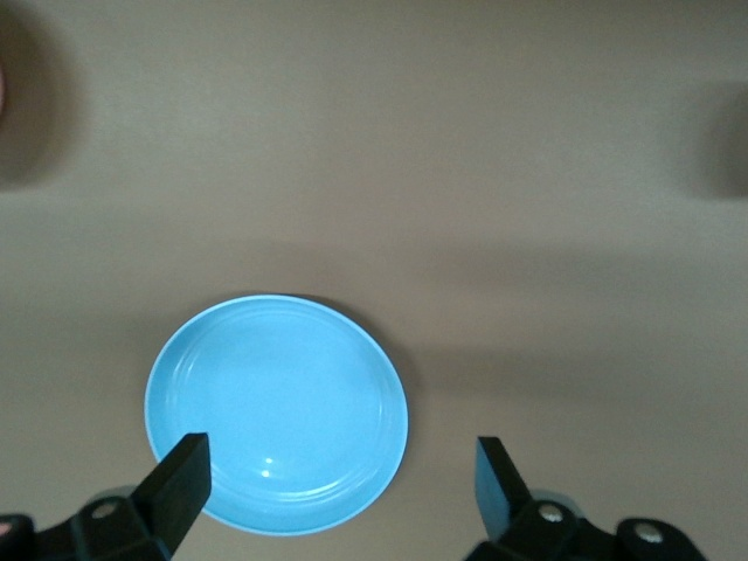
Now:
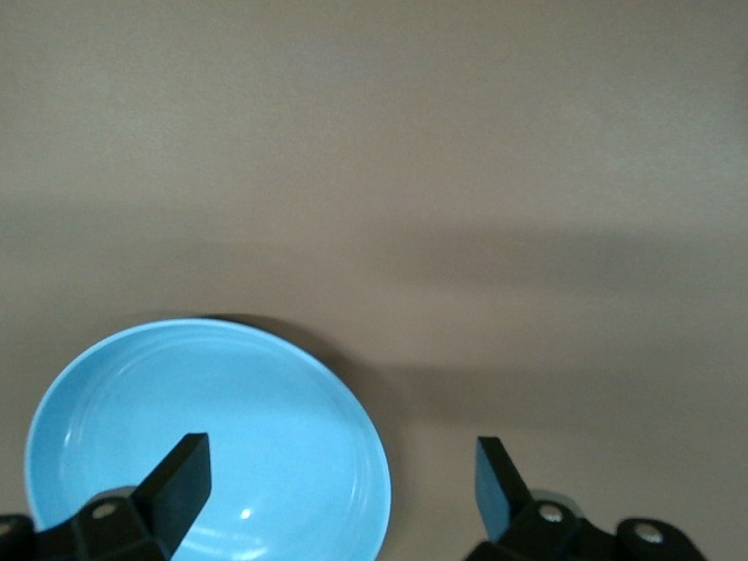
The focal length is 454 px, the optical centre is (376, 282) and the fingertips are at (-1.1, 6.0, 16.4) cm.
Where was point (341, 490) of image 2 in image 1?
[364, 439]
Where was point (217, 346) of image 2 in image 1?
[286, 318]
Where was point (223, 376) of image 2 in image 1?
[290, 341]
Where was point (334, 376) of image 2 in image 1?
[377, 344]
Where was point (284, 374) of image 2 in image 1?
[333, 346]
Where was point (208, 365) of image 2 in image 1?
[280, 331]
